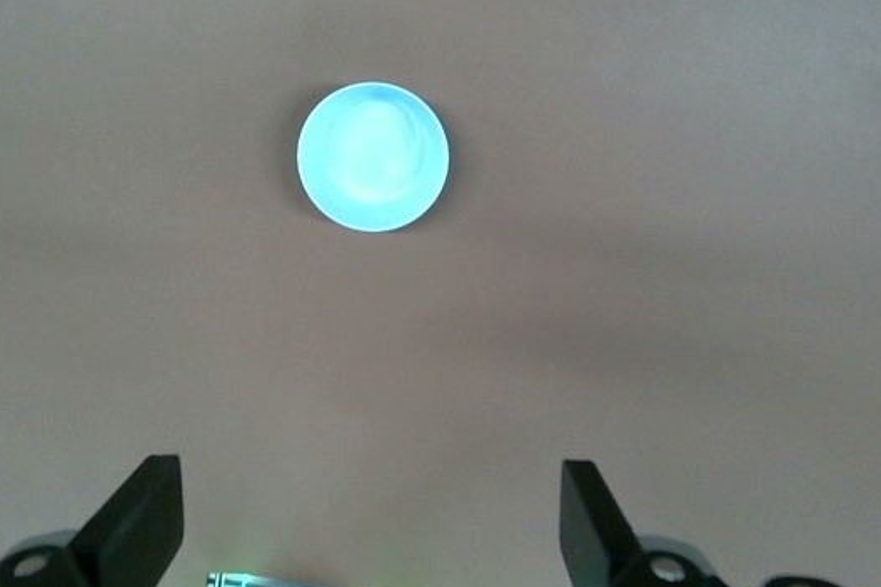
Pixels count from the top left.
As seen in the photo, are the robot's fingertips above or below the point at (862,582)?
above
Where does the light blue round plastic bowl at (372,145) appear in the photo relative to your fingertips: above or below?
above
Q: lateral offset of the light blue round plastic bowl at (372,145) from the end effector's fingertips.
2.5 centimetres to the left
